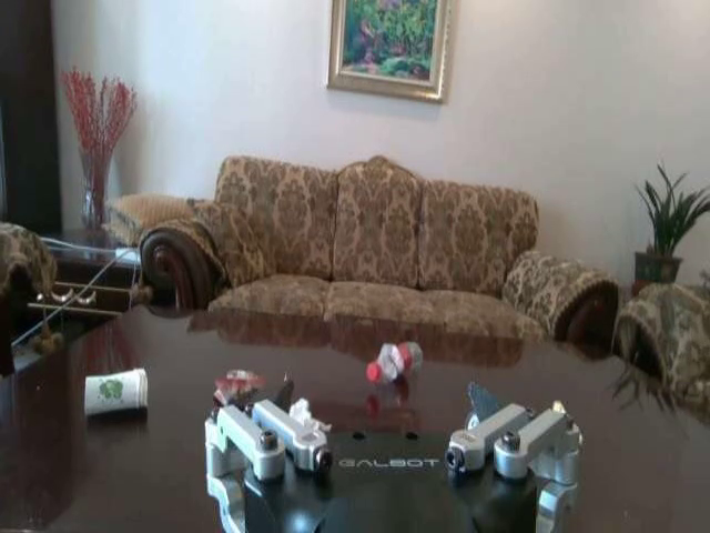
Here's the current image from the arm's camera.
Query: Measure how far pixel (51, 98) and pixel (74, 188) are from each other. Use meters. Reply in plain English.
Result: It's about 0.44 metres.
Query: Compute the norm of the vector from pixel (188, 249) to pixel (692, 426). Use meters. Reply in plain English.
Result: About 1.82 metres, straight-line.
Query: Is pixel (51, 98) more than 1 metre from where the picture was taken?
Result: Yep.
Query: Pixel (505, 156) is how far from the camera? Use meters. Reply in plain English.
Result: About 2.58 metres from the camera.
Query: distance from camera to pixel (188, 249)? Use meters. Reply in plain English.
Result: Close to 1.67 metres.
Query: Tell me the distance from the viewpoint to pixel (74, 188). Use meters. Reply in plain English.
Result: Depth: 2.49 metres.
